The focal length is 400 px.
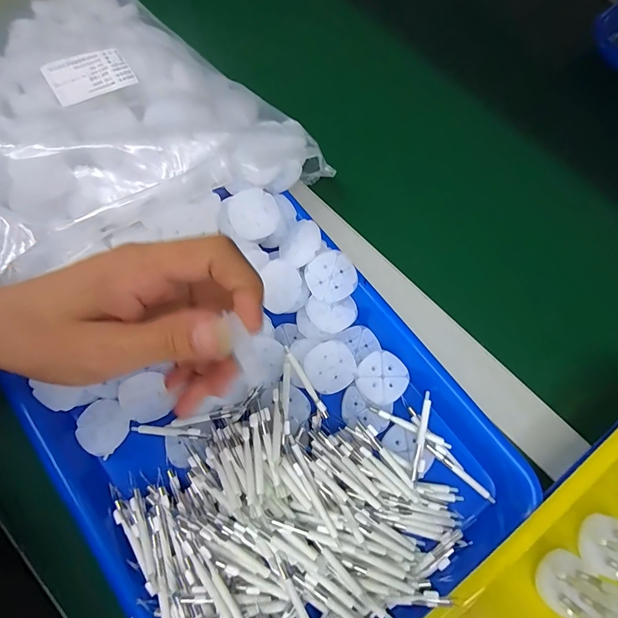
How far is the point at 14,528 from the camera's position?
0.970 feet

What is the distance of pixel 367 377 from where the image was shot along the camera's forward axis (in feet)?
0.935

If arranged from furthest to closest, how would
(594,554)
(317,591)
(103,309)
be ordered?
(594,554) > (317,591) > (103,309)

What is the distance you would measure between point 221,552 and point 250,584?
0.025 m

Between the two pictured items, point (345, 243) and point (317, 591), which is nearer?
point (317, 591)

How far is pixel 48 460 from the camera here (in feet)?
0.893

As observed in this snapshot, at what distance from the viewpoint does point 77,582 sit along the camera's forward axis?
0.972 feet

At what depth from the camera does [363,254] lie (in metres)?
0.353

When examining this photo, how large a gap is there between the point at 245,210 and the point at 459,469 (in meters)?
0.236

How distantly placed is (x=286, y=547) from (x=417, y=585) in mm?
87

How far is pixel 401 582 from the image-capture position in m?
0.244

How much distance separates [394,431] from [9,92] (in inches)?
15.70

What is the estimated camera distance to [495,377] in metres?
0.311

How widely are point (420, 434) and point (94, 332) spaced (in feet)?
0.690

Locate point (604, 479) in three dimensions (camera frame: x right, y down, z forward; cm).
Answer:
(21.2, 12.2, 28.5)

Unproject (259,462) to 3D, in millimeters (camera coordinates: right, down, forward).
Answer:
(-31, 96, 247)

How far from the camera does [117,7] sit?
14.89 inches

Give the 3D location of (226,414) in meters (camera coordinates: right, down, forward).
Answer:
(-0.056, 0.072, 0.269)

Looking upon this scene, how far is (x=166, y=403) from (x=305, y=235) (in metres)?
0.158

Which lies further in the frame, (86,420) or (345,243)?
(345,243)

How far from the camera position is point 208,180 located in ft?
0.842

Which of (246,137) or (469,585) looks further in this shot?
(246,137)

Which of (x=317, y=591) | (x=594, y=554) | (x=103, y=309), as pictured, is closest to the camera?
(x=103, y=309)
